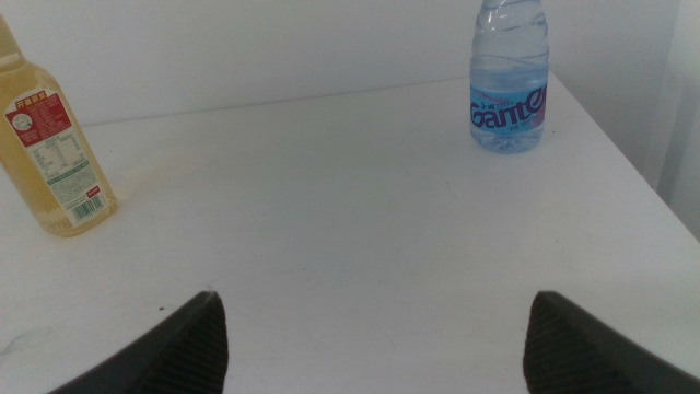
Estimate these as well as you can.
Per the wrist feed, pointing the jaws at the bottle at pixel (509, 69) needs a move up.
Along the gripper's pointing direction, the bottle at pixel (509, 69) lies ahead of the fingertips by 326 millimeters.
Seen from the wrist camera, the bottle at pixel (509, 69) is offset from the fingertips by 125 millimeters right.
